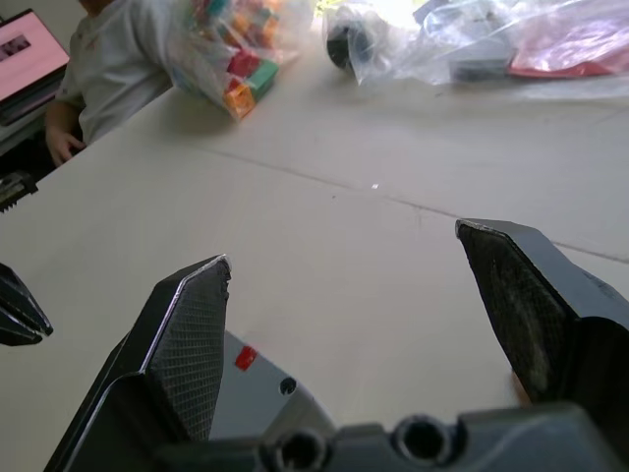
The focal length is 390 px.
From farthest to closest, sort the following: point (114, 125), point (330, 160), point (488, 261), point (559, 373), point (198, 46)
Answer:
point (114, 125) > point (198, 46) > point (330, 160) > point (488, 261) > point (559, 373)

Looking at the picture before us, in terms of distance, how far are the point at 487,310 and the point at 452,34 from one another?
0.366m

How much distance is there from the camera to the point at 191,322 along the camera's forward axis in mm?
74

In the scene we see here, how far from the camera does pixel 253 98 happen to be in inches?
20.23

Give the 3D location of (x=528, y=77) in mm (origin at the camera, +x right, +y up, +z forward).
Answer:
(200, 147, 356)

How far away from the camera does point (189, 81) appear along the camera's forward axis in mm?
534

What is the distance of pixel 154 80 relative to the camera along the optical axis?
90.7 centimetres

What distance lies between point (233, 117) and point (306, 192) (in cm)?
22.2

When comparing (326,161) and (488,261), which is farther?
(326,161)

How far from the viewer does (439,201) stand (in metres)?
0.302

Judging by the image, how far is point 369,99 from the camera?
442 mm

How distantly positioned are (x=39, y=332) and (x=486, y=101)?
38.9 cm

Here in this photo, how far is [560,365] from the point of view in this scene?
0.202 feet

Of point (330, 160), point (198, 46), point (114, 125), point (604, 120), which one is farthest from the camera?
point (114, 125)

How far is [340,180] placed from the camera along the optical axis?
0.364 metres

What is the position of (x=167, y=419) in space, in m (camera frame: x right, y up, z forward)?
(-0.024, -0.030, 0.062)

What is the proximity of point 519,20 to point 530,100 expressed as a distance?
0.234ft

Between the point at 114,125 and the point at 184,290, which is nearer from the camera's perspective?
the point at 184,290

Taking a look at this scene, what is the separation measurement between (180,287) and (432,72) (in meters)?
0.394

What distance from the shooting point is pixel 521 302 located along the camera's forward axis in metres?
0.071

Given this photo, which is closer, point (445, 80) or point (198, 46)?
point (445, 80)

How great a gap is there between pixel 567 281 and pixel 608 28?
0.356m

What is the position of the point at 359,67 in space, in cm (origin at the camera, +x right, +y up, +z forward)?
(5.0, 19.0, 43.8)
